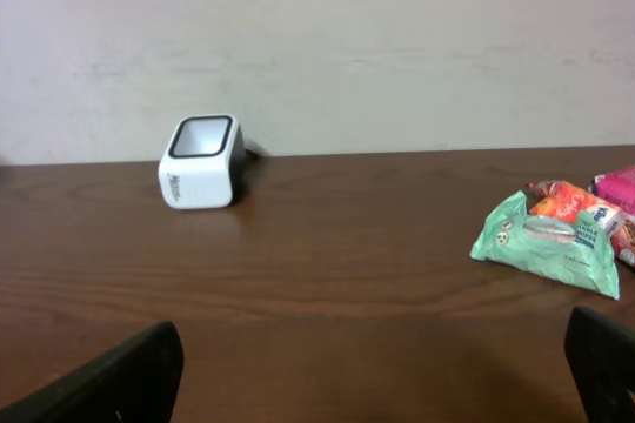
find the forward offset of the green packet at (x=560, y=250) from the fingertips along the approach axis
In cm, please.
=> around 21.6 cm
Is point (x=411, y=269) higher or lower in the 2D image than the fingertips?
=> higher
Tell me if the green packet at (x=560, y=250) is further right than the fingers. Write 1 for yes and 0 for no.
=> 1
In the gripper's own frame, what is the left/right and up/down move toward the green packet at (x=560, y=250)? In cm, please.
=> 16.9 cm to the right / 9.9 cm down
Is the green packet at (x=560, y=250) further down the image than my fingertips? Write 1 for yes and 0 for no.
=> 0
